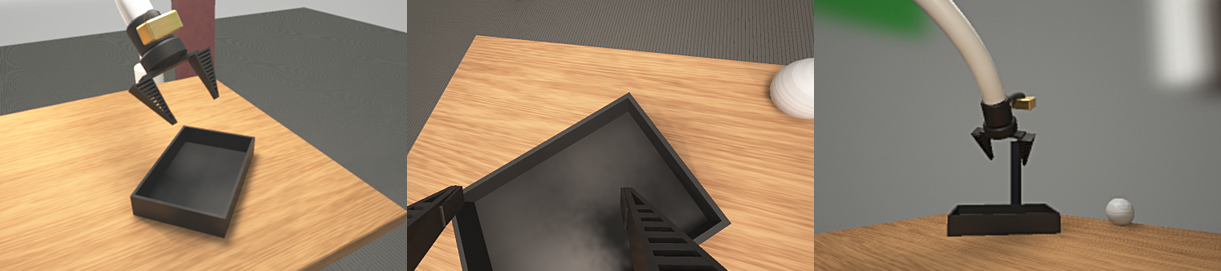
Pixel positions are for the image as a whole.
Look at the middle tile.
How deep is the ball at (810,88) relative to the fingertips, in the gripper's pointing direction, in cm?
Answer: 10.7 centimetres
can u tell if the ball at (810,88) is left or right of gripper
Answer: Right
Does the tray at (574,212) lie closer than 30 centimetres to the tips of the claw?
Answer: Yes
